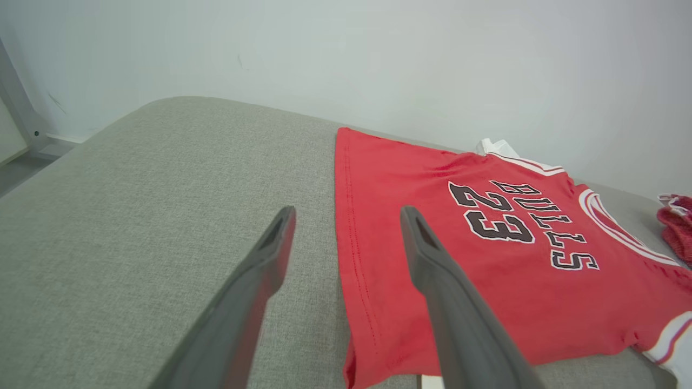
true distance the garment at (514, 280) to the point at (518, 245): 0.048m.
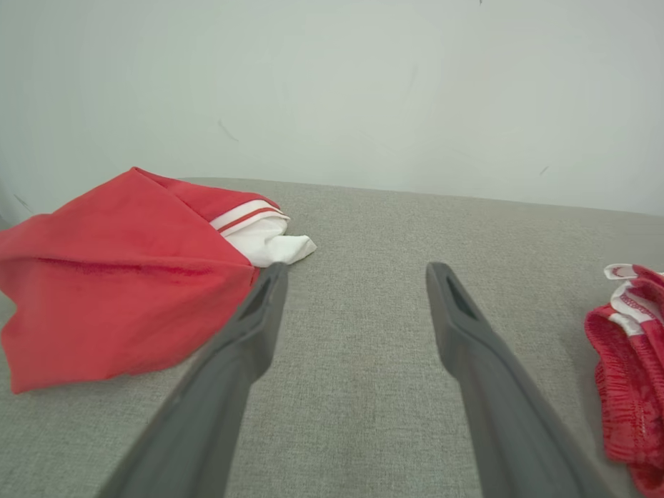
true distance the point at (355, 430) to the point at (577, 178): 0.618m.
